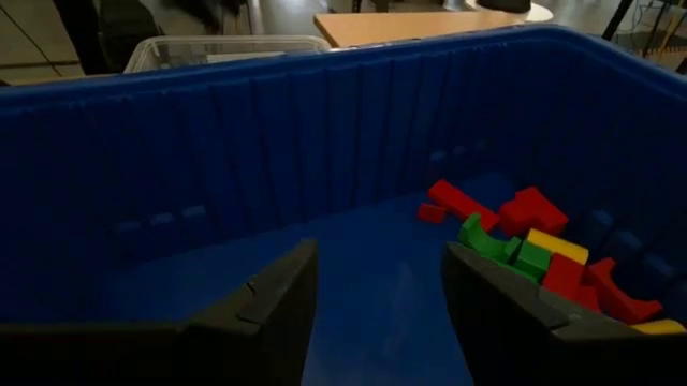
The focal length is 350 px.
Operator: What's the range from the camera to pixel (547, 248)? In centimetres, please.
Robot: approx. 37.7 cm
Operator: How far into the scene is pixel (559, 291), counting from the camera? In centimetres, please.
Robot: approx. 34.0 cm
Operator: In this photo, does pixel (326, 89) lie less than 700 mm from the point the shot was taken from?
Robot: yes
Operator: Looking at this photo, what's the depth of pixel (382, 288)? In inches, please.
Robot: approx. 14.5 in
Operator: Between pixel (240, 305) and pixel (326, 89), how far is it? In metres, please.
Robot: approx. 0.272 m
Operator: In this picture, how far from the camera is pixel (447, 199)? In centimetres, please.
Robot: approx. 44.0 cm
